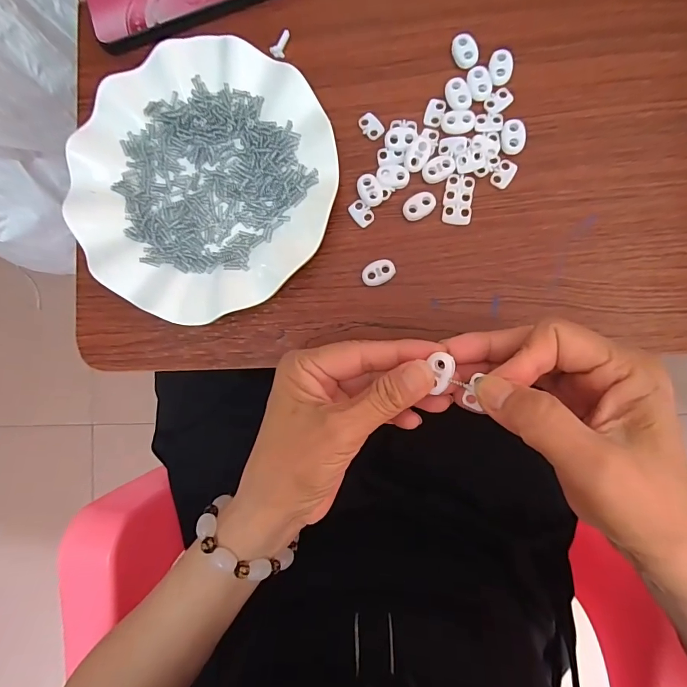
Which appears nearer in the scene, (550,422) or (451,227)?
(550,422)

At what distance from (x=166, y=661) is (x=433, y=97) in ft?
1.305

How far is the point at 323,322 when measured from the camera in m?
0.282

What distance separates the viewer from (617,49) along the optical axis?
0.270 metres

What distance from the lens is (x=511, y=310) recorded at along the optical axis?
269 mm

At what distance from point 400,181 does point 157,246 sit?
0.580 feet

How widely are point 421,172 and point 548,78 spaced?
10.4 centimetres

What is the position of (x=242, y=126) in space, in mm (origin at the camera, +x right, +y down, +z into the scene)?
(-71, -152, 283)

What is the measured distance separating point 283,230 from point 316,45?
14.6 centimetres

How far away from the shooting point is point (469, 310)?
10.71 inches

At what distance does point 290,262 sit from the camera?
0.267 meters

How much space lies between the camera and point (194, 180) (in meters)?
0.292

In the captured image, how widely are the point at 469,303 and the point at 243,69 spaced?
22.2 centimetres

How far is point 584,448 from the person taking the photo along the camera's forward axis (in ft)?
0.532

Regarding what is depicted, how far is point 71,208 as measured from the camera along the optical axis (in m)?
0.283

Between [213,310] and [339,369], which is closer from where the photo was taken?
[339,369]

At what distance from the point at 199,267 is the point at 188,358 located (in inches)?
2.57

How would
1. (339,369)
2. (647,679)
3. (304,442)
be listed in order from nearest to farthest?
(304,442)
(339,369)
(647,679)

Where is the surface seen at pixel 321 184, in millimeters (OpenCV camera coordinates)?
(-15, -106, 269)

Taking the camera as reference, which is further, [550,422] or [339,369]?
[339,369]

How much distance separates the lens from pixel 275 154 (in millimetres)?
279

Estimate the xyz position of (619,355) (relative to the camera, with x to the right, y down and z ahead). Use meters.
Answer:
(0.122, 0.005, 0.179)

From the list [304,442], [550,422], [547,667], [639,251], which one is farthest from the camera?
[547,667]
